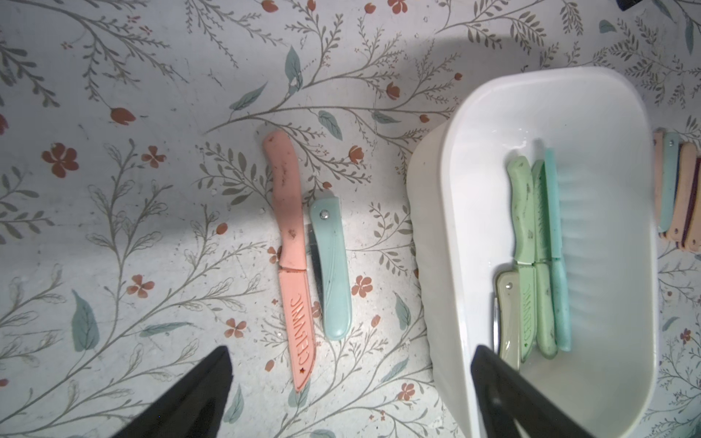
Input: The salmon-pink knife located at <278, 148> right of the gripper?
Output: Nope.
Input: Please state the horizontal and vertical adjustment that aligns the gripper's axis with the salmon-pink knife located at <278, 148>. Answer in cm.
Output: Left 4.5 cm, up 5.5 cm.
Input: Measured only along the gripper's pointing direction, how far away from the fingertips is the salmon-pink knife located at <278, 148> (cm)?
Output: About 9.5 cm.
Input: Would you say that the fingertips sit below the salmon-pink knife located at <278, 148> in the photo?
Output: Yep.
